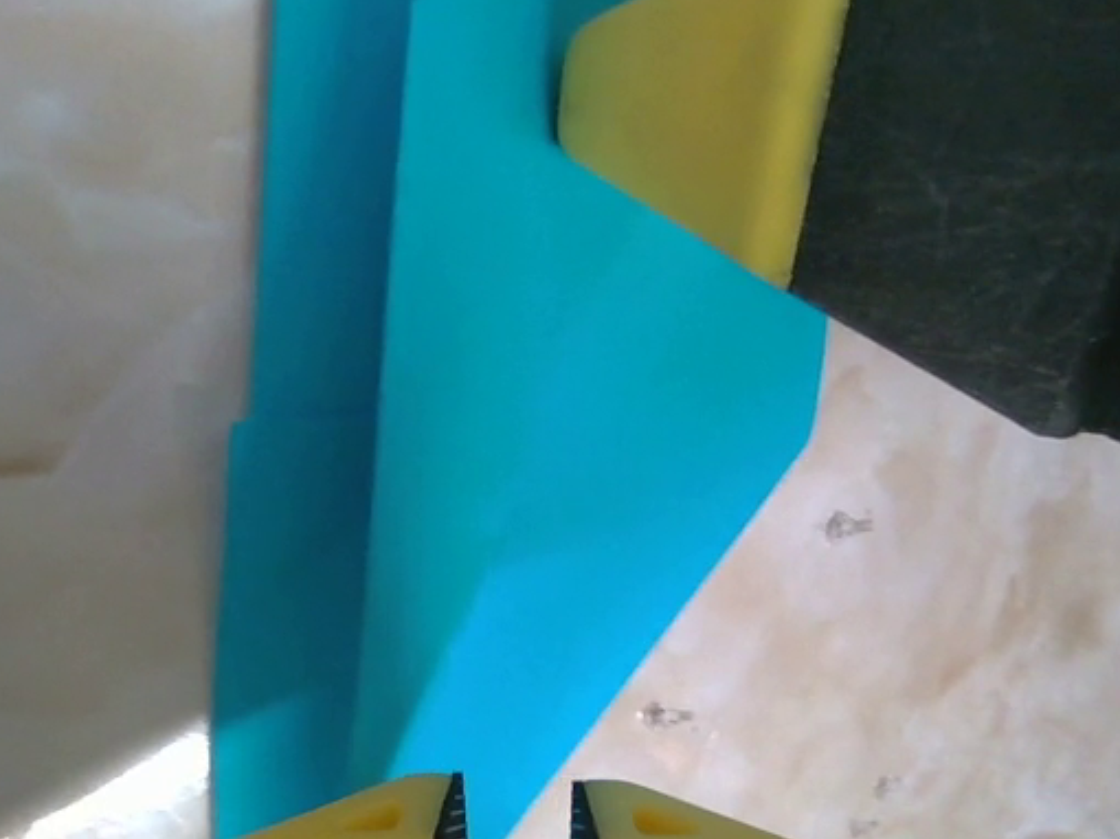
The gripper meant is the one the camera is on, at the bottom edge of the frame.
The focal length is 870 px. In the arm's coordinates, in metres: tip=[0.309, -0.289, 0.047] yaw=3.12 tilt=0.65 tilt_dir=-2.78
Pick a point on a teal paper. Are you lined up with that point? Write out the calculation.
Teal paper: at (594, 403)
Spot straight below the gripper: (387, 708)
Gap right in the picture ≈ 0.034 m
Gap up in the picture ≈ 0.040 m
Picture right, in the arm's axes = (cos(yaw), sin(yaw)) = (cos(3.12), sin(3.12)) = (-1.000, 0.022)
Picture up, in the arm's axes = (-sin(yaw), cos(yaw)) = (-0.022, -1.000)
Move = gap right × picture right + gap up × picture up = 0.034 × (-1.000, 0.022) + 0.040 × (-0.022, -1.000) = (-0.035, -0.039) m
Goal = tip + move = (0.309, -0.289) + (-0.035, -0.039) = (0.274, -0.328) m
Distance to move = √((-0.035)² + (-0.039)²) = 0.052 m
Lined up (within 0.02 m)? 0.052 ≥ 0.02, so no
